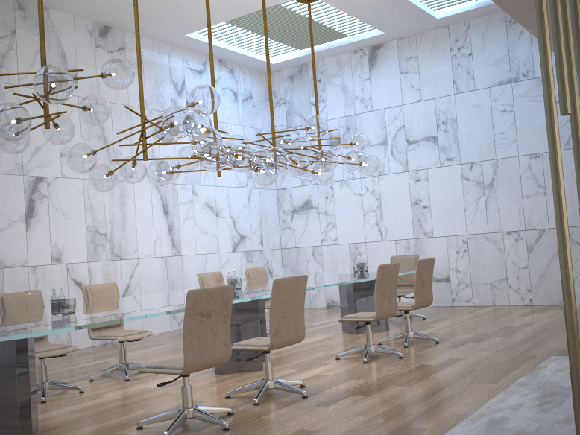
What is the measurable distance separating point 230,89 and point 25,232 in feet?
17.8

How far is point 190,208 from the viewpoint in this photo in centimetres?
1172

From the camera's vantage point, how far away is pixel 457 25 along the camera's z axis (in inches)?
463

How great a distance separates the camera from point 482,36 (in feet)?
37.7

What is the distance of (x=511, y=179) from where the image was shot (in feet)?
36.8

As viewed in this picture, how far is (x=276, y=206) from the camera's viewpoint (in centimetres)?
1392

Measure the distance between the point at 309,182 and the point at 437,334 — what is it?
5.71m

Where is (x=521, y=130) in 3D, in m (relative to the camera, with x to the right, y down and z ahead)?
(3.87, -1.45, 11.13)

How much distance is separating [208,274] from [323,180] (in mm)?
2049

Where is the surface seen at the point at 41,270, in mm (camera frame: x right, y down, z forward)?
(-3449, 739, 9114)

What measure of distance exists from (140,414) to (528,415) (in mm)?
2889

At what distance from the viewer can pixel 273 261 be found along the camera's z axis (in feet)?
44.8

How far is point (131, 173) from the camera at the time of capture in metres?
6.56

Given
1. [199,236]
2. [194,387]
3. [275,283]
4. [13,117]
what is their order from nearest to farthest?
1. [13,117]
2. [275,283]
3. [194,387]
4. [199,236]

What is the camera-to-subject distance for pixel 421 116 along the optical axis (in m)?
12.1

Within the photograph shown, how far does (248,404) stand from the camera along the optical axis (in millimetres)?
5329

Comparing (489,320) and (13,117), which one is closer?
(13,117)

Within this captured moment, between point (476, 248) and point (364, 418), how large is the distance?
24.6 feet

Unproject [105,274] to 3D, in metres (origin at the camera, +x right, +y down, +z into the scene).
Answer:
(-2.81, 0.87, 10.03)

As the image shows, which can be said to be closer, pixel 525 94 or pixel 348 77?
pixel 525 94

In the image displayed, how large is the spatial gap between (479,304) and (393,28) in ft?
16.7

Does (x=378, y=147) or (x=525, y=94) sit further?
(x=378, y=147)

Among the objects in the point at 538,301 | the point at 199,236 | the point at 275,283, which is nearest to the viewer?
the point at 275,283
